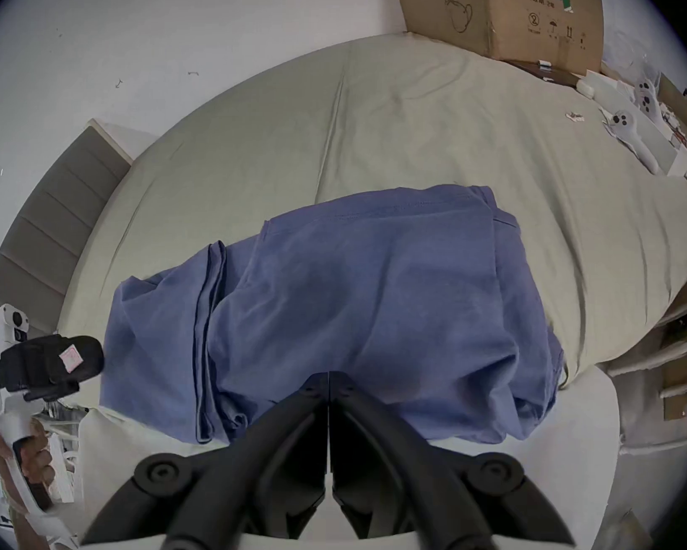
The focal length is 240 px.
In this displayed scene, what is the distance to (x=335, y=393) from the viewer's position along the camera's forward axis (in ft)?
0.27

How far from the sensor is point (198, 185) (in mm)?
326

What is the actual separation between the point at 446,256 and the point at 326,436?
11.2 cm

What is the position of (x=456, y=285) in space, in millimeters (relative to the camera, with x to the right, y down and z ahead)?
(63, 6, 123)

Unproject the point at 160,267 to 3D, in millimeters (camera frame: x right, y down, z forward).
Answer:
(-244, -11, 257)

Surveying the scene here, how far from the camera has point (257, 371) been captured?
144mm

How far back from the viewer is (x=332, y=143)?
0.871ft

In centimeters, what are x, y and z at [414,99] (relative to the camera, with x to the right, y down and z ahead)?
(10.8, -25.6, 27.9)

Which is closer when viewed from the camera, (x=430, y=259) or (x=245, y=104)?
(x=430, y=259)

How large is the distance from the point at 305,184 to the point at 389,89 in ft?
0.82

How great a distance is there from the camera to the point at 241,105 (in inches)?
19.18

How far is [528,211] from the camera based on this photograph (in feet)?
0.53

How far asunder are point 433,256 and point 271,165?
0.803 ft

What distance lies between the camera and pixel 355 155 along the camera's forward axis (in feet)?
0.80

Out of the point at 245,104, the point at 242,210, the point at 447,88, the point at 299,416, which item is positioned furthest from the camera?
the point at 245,104

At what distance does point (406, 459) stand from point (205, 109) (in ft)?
3.50

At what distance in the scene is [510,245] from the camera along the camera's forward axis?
0.429 feet

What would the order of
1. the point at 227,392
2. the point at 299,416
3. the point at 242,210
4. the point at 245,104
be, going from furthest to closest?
the point at 245,104 > the point at 242,210 > the point at 227,392 > the point at 299,416

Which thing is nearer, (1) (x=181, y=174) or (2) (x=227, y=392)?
(2) (x=227, y=392)

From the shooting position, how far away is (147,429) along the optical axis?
0.519 ft

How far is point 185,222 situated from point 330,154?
221mm

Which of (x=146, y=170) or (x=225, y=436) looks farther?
(x=146, y=170)

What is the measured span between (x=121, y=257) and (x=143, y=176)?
15.64 inches
